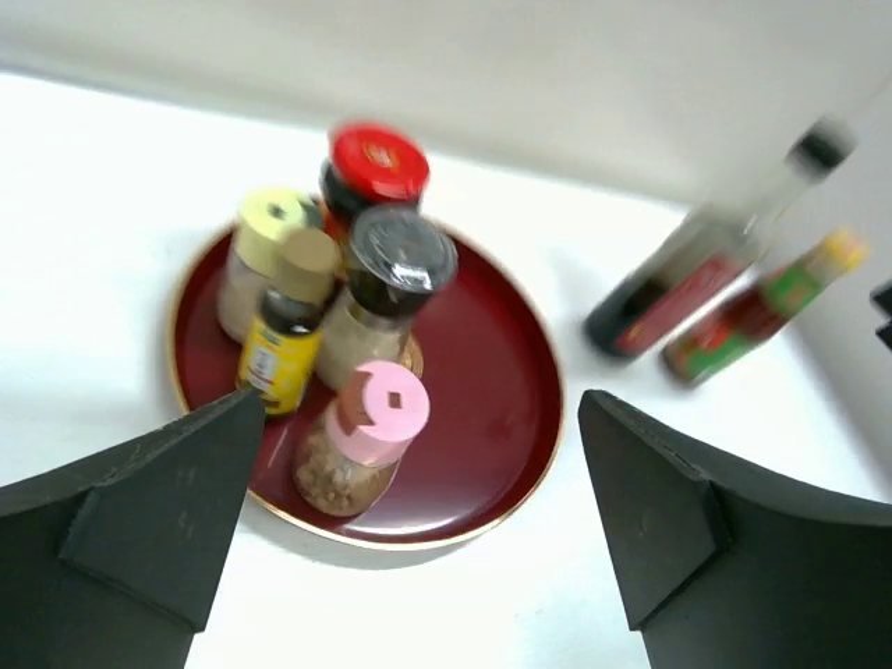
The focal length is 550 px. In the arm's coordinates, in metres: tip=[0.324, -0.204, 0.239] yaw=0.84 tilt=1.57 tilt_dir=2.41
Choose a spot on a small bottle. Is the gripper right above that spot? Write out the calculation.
Small bottle: pixel (280, 349)
Going straight down, the gripper lands at: (267, 598)
Gap right in the image: about -0.030 m, after correcting for the viewing angle (in raw pixels, the point is right of the landing spot)
Gap up in the image: about 0.101 m
Image right, in the arm's axes = (cos(yaw), sin(yaw)) = (cos(0.84), sin(0.84)) = (0.667, 0.745)
Image up, in the arm's axes = (-sin(yaw), cos(yaw)) = (-0.745, 0.667)
Move = gap right * image right + gap up * image up = -0.030 * (0.667, 0.745) + 0.101 * (-0.745, 0.667) = (-0.095, 0.045) m
Goal = tip + move = (0.324, -0.204) + (-0.095, 0.045) = (0.229, -0.159) m
Length of the move = sqrt((-0.095)^2 + 0.045^2) = 0.105 m
Lined up (within 0.02 m)? 0.105 >= 0.02, so no
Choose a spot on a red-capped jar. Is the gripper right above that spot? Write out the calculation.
Red-capped jar: pixel (377, 166)
Going straight down, the gripper lands at: (267, 598)
Gap right in the image: about -0.002 m
Gap up in the image: about 0.215 m
Image right, in the arm's axes = (cos(yaw), sin(yaw)) = (cos(0.84), sin(0.84)) = (0.667, 0.745)
Image up, in the arm's axes = (-sin(yaw), cos(yaw)) = (-0.745, 0.667)
Move = gap right * image right + gap up * image up = -0.002 * (0.667, 0.745) + 0.215 * (-0.745, 0.667) = (-0.162, 0.142) m
Goal = tip + move = (0.324, -0.204) + (-0.162, 0.142) = (0.162, -0.062) m
Length of the move = sqrt((-0.162)^2 + 0.142^2) = 0.215 m
Lined up (within 0.02 m)? 0.215 >= 0.02, so no
